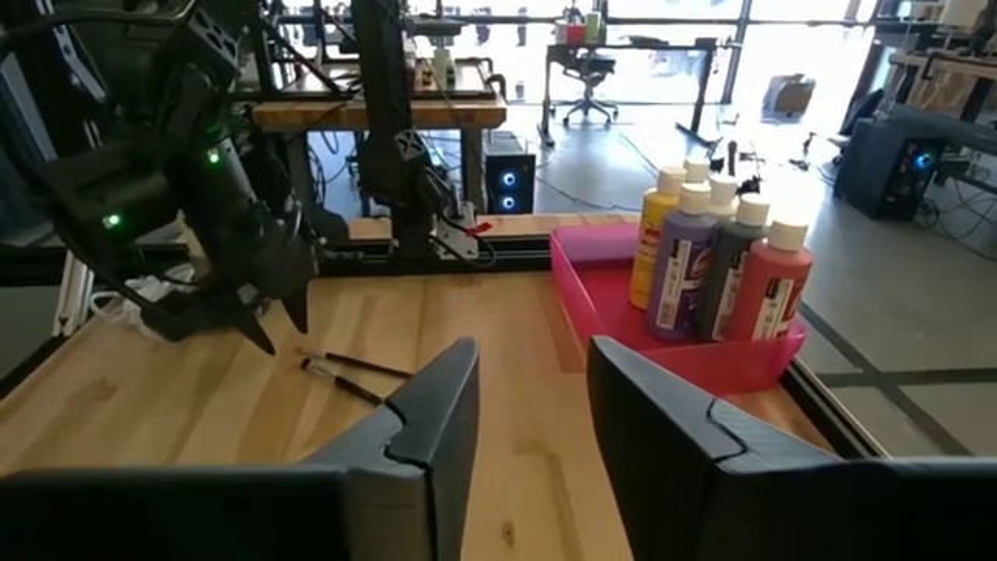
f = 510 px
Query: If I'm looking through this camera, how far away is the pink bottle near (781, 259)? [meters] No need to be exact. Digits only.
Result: 0.41
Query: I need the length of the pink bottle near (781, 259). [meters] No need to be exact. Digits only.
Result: 0.10
